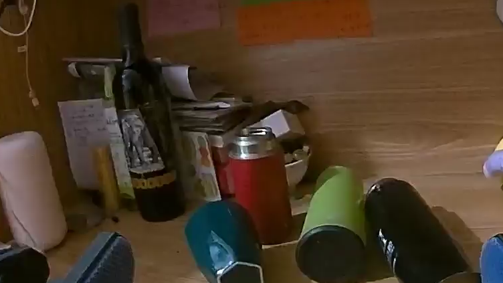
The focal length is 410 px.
Q1. Which side of the frame, right or left, would you cut away to lose the wine bottle at column 144, row 110 while keeping the cup at column 221, row 237?
A1. Left.

Q2. If the robot grabbed the wine bottle at column 144, row 110 when it meant to grab the cup at column 221, row 237, did it err to the left or right?
A2. Left.

Q3. After applying np.flipud to the image, which would appear higher, the wine bottle at column 144, row 110 or the cup at column 221, row 237?
A3. The cup.

